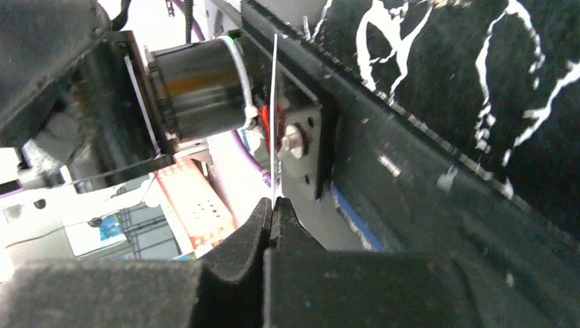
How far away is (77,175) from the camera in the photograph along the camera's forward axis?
0.16 meters

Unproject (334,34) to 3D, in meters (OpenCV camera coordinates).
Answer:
(0.018, -0.052, 0.132)

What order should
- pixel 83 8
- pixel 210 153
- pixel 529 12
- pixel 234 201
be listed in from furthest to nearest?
pixel 210 153 > pixel 234 201 > pixel 83 8 > pixel 529 12

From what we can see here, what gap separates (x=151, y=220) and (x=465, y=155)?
9.109ft

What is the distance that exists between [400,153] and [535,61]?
57 mm

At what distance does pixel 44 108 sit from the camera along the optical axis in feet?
0.46

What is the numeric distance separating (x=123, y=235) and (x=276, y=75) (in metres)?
2.71

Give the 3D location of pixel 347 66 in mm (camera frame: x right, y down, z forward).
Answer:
(23, -39, 130)

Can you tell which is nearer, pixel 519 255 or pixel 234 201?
pixel 519 255

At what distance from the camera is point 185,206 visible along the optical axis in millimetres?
568

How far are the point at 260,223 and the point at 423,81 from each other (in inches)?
2.65

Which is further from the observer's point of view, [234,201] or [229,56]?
[234,201]

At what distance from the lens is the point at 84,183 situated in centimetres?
16.6

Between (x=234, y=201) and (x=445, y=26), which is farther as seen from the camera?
(x=234, y=201)

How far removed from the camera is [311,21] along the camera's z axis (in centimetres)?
14.4

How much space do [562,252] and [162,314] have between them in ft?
0.29

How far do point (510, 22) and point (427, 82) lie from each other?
0.03 m

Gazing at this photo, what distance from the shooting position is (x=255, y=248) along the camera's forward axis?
3.37 inches

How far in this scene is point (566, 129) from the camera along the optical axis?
0.220 ft

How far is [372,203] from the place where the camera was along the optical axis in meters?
0.15

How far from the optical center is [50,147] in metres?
0.16

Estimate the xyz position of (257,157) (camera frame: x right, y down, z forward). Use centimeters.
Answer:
(-2.9, -0.6, 29.4)

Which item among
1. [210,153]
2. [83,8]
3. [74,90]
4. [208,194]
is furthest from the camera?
[208,194]
